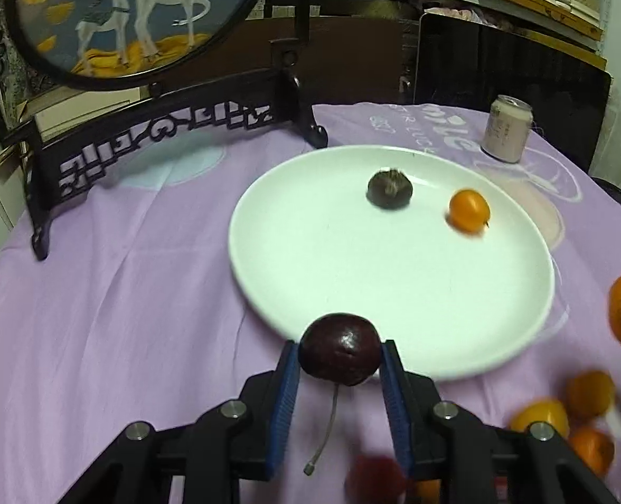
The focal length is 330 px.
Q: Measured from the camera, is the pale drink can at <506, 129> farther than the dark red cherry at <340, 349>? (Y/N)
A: Y
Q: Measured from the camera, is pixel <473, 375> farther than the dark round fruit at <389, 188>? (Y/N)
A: N
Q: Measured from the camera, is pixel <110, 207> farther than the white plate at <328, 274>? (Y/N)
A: Y
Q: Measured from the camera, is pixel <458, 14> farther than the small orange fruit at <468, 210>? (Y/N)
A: Y
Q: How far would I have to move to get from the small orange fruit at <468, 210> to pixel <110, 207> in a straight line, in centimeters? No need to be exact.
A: The actual distance between the small orange fruit at <468, 210> and pixel <110, 207> is close to 37 centimeters.
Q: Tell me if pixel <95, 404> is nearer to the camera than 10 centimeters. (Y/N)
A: N
